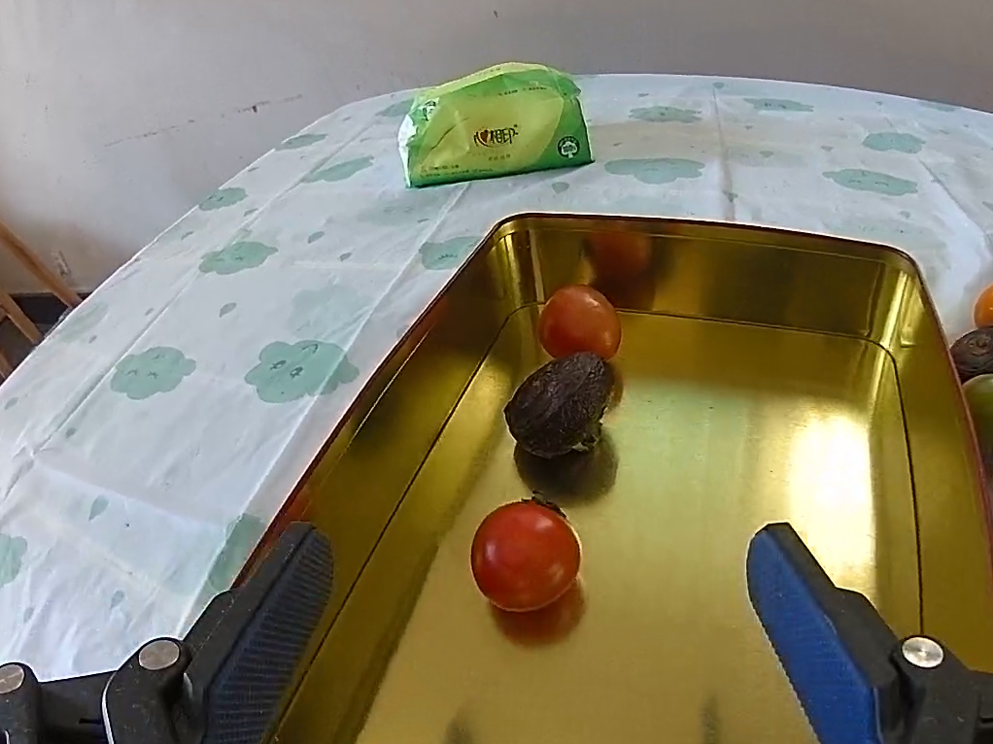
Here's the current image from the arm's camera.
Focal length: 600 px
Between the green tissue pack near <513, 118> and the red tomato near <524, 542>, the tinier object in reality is the red tomato.
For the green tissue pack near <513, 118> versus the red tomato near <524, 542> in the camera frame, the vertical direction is up.
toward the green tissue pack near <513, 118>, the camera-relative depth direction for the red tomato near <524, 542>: farther
